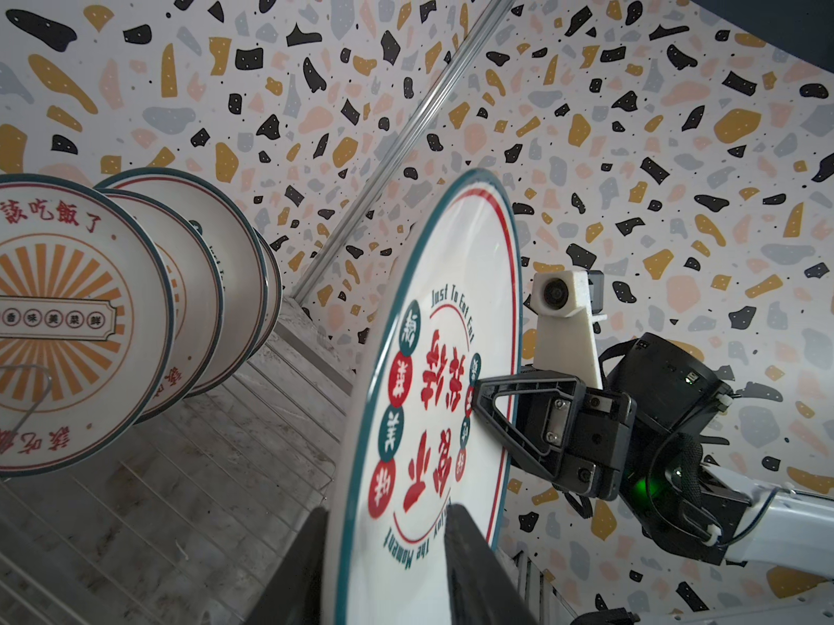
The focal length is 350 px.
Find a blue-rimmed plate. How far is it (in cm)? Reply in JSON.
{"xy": [51, 265], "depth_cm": 23.9}
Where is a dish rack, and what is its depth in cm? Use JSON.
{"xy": [155, 532], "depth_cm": 27.9}
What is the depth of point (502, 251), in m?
0.180
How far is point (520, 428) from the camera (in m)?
0.247
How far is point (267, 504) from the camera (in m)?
0.368
